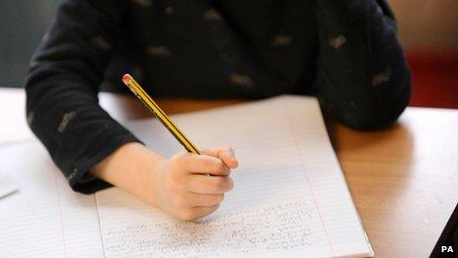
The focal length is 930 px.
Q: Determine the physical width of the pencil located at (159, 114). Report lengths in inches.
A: 0.3 in
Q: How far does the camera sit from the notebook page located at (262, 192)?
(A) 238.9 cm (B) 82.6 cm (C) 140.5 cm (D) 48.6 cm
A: (B)
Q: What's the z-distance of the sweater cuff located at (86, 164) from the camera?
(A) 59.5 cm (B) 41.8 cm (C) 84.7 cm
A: (C)
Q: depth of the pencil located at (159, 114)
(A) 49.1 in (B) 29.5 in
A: (B)
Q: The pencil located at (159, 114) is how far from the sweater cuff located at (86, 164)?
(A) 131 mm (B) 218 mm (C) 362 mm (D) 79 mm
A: (A)
